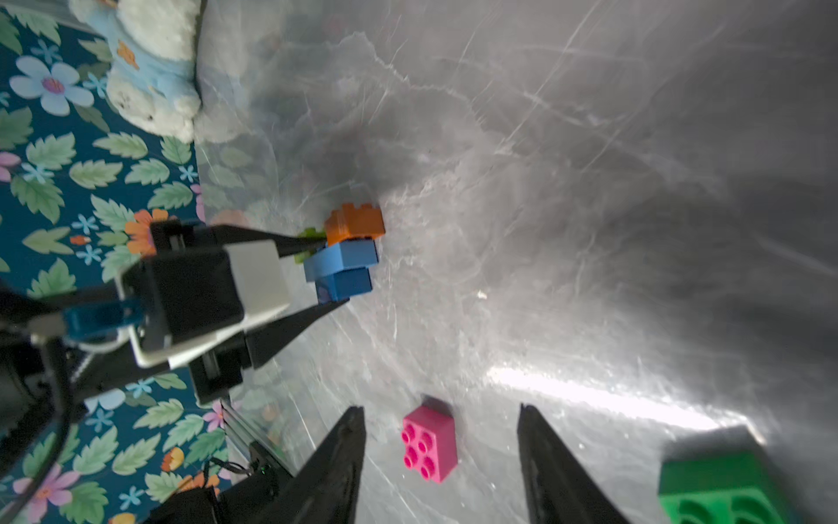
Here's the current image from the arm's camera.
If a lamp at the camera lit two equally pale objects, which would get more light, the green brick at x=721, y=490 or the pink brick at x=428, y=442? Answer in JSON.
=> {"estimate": "the green brick"}
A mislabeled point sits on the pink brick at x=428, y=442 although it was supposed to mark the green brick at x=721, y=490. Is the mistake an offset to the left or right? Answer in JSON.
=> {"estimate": "left"}
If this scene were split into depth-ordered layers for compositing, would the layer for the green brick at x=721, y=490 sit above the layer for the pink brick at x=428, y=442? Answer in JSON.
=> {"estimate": "yes"}
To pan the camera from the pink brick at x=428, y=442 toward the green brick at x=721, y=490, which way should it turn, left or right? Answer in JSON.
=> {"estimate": "right"}
